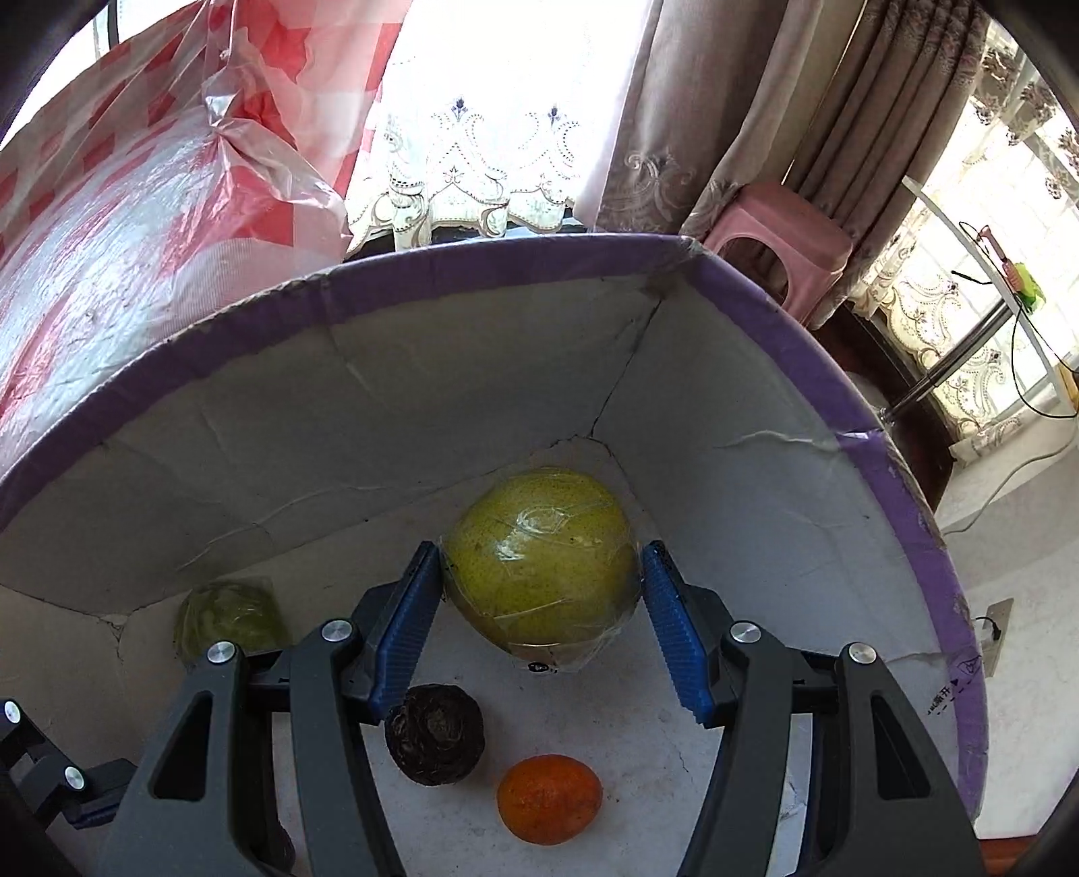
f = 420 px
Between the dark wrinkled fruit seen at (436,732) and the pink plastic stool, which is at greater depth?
The pink plastic stool
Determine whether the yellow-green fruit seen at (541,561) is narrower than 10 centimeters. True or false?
True
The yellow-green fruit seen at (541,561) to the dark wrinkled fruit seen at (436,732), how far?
8.1 centimeters
